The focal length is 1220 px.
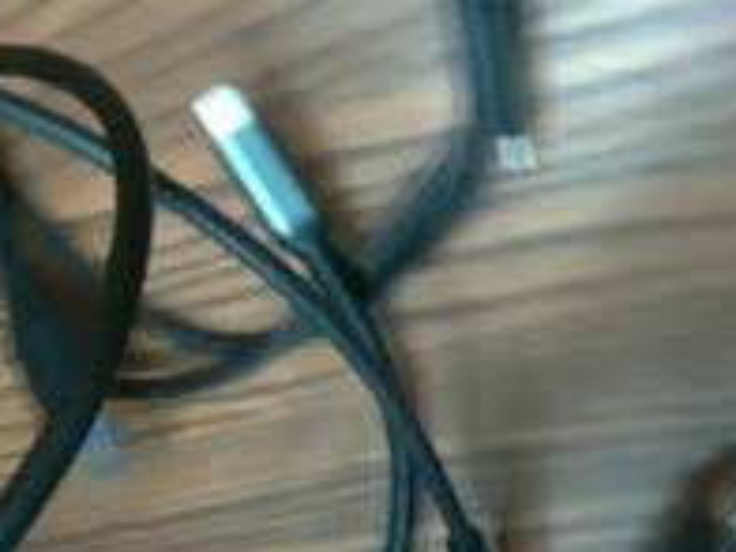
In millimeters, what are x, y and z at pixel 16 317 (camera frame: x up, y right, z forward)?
(-9, -73, 251)

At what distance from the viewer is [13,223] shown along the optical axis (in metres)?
0.255

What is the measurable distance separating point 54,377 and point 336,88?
3.23 inches

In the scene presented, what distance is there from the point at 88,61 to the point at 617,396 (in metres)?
0.123

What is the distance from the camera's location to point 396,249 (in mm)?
232

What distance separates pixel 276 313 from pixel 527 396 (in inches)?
2.05

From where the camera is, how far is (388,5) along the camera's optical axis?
0.228m

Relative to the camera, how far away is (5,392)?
265 millimetres

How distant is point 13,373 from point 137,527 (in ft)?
0.142

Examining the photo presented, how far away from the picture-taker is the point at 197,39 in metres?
0.240

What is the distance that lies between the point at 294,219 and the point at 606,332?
0.061 m

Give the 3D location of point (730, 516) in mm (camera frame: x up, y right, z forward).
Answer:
(-44, 66, 221)

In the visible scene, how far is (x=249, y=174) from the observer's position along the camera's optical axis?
9.11 inches

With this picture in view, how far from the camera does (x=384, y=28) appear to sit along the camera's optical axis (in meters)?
0.229

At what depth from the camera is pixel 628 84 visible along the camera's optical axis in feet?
0.711

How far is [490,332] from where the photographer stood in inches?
9.05

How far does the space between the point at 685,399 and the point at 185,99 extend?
111 millimetres

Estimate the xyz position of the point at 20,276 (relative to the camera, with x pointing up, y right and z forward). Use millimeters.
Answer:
(0, -72, 251)
